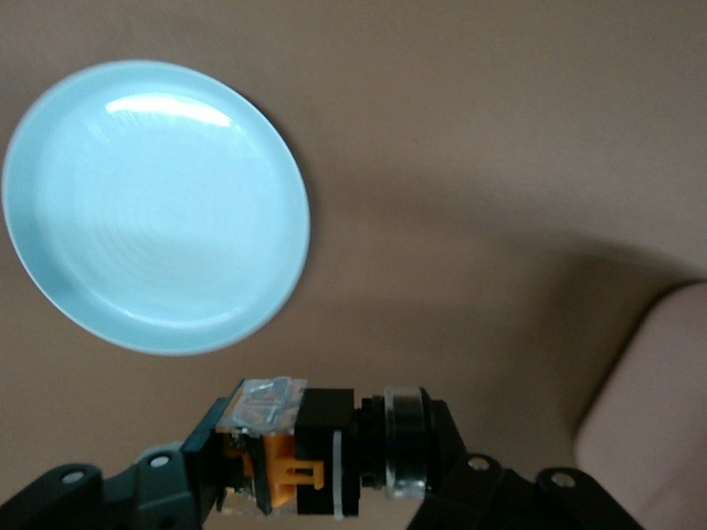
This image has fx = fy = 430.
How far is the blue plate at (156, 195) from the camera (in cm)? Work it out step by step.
True size ≈ 18.3 cm
Opposite edges: (57, 306), (255, 108)
Size in the image = √((255 - 57)² + (306 - 108)²) = 280 px
Depth = focal length · true size / size in the image = 430 · 18.3 / 280 = 28.1 cm
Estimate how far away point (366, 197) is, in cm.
29.5
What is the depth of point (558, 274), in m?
0.326
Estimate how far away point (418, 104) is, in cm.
28.0
